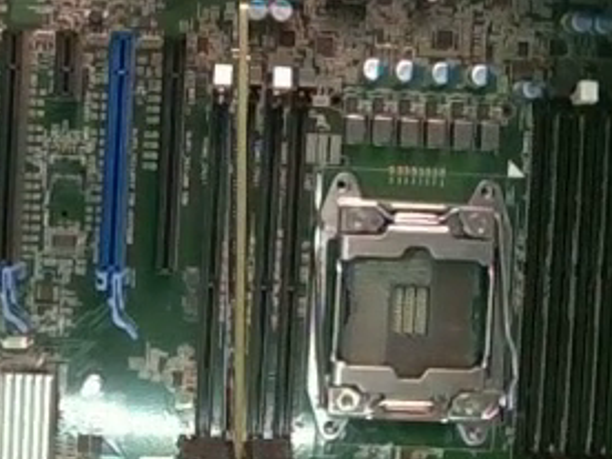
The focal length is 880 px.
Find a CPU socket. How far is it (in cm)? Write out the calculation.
Location: (411, 340)
Endpoints: (408, 203), (415, 420)
Span in the image = sqrt((415 - 408)^2 + (420 - 203)^2) = 217 px
Physical span ≈ 8.4 cm
Distance = focal length * physical span / span in the image = 880 * 8.4 / 217 = 34.1 cm
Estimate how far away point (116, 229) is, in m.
0.34
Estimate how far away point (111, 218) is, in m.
0.34
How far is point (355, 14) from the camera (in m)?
0.34
